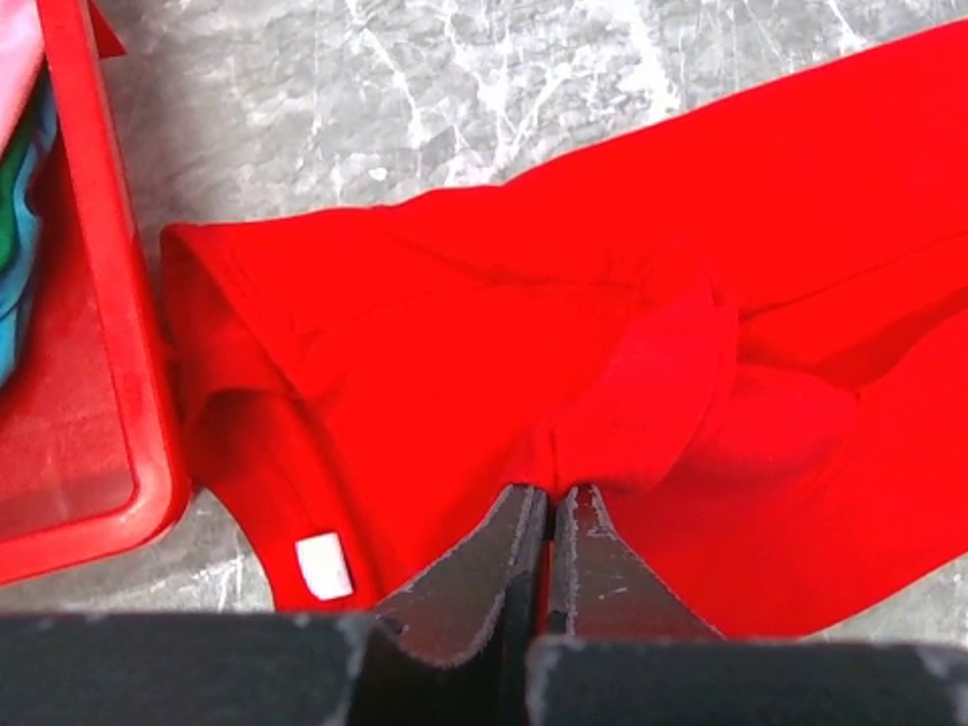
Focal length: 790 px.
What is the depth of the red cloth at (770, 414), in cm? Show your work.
Actual size ≈ 24.5 cm
Opposite edges: (689, 115), (827, 623)
Size in the image = √((827 - 689)² + (623 - 115)²) = 526 px
Depth = focal length · actual size / size in the image = 790 · 24.5 / 526 = 36.8 cm
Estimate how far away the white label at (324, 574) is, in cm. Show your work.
Actual size ≈ 2.6 cm
Opposite edges: (315, 536), (331, 598)
Size in the image = √((331 - 315)² + (598 - 536)²) = 64 px
Depth = focal length · actual size / size in the image = 790 · 2.6 / 64 = 32.1 cm
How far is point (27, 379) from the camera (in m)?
0.322
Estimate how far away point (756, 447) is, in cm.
35.0
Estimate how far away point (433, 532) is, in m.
0.331
